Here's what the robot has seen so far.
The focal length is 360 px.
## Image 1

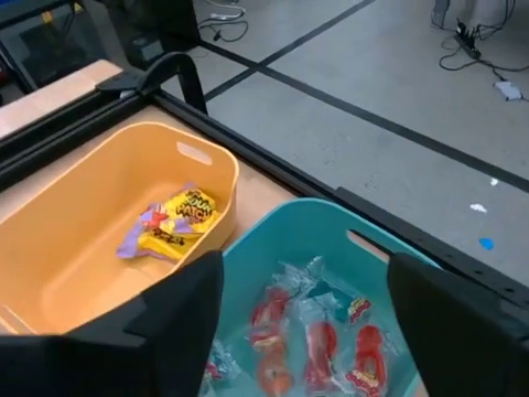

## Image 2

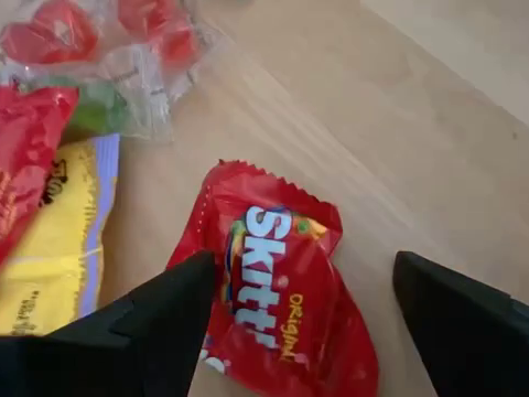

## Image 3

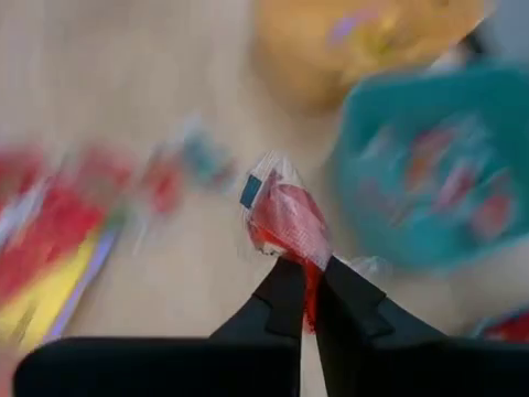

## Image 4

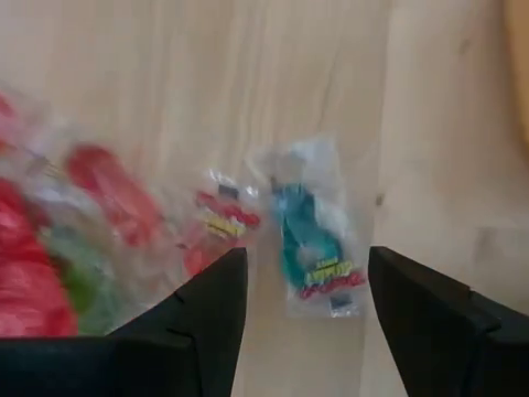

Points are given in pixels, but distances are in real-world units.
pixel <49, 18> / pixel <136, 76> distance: 0.042 meters
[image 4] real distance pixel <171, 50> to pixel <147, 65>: 0.012 meters
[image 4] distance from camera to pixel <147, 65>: 0.148 meters
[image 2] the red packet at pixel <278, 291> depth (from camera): 0.091 meters
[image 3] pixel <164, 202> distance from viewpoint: 0.280 meters
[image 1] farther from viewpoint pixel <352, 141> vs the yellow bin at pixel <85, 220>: pixel <352, 141>
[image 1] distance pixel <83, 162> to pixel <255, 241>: 0.183 meters
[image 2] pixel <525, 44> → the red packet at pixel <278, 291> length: 0.106 meters
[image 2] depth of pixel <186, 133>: 0.118 meters
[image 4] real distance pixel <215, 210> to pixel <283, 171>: 0.032 meters
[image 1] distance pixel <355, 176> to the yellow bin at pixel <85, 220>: 1.349 meters
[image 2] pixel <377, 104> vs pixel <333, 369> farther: pixel <377, 104>
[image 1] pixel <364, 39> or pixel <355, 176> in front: pixel <355, 176>
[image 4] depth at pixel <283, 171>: 0.149 meters
